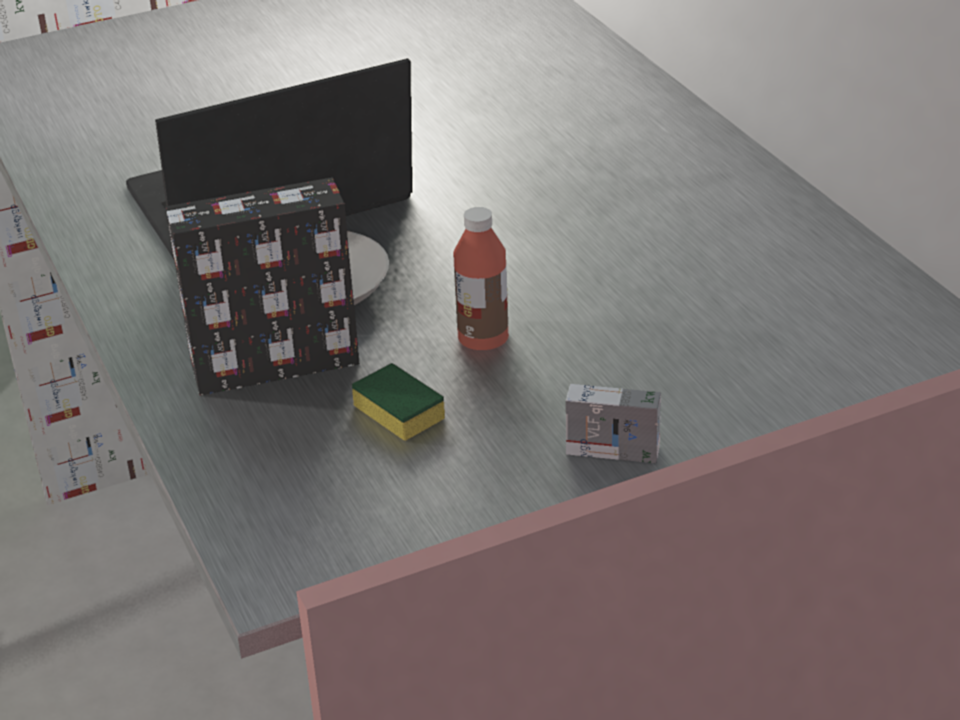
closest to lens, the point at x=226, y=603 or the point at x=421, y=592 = point at x=421, y=592
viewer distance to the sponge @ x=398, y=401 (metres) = 1.76
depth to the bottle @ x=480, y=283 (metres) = 1.83
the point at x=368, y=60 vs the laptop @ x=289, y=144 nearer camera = laptop @ x=289, y=144
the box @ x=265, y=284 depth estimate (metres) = 1.77
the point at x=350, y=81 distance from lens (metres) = 2.00
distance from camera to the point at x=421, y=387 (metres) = 1.78
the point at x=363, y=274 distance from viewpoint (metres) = 1.99
